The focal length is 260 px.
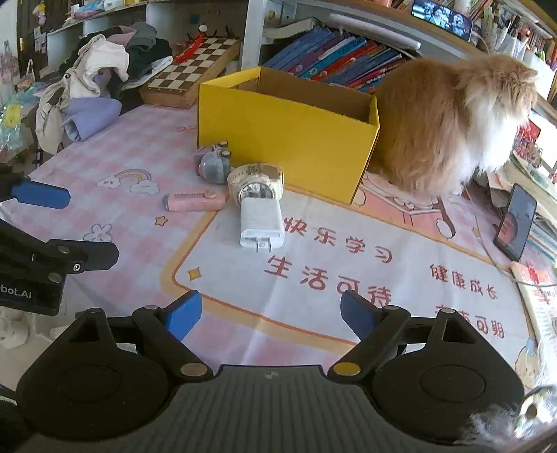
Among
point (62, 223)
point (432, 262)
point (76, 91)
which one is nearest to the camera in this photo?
point (62, 223)

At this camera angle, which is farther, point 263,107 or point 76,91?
point 76,91

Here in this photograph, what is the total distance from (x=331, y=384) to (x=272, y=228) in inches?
8.29

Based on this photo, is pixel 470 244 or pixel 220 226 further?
pixel 470 244

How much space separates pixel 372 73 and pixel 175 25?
2.414 ft

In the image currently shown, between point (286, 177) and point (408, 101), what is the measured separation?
0.258 meters

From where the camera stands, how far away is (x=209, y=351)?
189 mm

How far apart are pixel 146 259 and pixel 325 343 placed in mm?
189

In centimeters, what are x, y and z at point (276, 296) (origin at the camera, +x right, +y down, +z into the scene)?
(0.7, 5.9, 23.5)

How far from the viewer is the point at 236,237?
279 mm

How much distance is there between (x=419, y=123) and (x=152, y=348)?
0.452 m

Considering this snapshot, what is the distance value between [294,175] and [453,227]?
283 millimetres

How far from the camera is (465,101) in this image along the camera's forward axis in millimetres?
295

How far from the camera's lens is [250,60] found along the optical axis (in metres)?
0.563

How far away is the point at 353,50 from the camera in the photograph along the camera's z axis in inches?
20.82

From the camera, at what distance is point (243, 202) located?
281mm

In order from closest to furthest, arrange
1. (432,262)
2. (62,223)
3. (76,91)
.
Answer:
(62,223) → (432,262) → (76,91)

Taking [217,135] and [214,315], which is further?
[217,135]

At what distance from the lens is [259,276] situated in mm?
248

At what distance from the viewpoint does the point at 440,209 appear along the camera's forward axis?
385 mm

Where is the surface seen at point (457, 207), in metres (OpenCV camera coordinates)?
(0.363, -0.047, 0.405)

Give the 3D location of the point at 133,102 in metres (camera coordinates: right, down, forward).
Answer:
(-0.331, -0.315, 0.517)

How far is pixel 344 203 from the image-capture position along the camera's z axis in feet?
1.144
